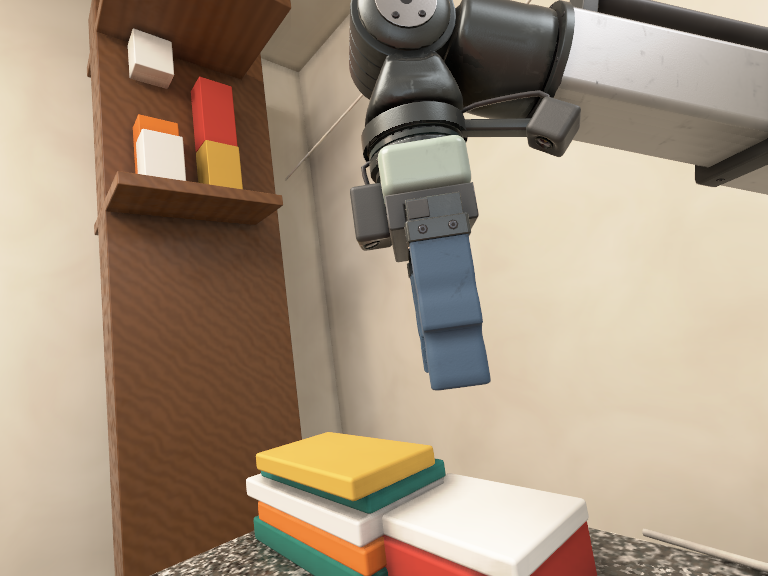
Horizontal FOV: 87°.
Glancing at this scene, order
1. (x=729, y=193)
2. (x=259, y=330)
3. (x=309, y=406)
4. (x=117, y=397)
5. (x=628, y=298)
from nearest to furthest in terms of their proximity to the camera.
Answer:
(x=729, y=193), (x=628, y=298), (x=117, y=397), (x=259, y=330), (x=309, y=406)

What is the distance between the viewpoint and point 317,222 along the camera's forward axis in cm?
219.9

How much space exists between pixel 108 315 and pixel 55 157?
0.697 meters

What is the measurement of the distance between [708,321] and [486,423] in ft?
2.394

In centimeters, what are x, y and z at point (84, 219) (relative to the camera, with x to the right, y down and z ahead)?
(-111.5, -25.5, 151.2)

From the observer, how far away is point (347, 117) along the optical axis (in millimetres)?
1983

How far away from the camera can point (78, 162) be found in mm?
1534

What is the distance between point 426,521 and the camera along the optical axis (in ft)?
1.254

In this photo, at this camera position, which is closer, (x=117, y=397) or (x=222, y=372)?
(x=117, y=397)

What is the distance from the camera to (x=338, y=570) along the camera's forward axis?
1.360 feet

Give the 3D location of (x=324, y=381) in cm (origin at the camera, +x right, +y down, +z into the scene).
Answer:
(-30.0, 47.2, 205.0)

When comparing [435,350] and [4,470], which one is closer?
[435,350]

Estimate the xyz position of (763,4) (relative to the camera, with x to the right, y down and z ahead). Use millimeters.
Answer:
(817, -610, 875)

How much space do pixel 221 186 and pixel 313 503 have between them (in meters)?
1.117

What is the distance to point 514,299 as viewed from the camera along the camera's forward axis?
1328 millimetres

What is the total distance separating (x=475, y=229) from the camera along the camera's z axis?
4.714 ft

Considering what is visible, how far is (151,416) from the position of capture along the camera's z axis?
4.132 feet

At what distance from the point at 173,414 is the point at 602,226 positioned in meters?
1.412

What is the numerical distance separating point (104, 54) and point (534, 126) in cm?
167.3

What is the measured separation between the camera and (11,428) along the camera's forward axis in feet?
4.203

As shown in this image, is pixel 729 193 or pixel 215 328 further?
pixel 215 328

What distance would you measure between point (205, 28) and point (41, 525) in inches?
67.76

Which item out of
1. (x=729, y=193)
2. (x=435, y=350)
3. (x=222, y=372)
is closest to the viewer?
(x=435, y=350)
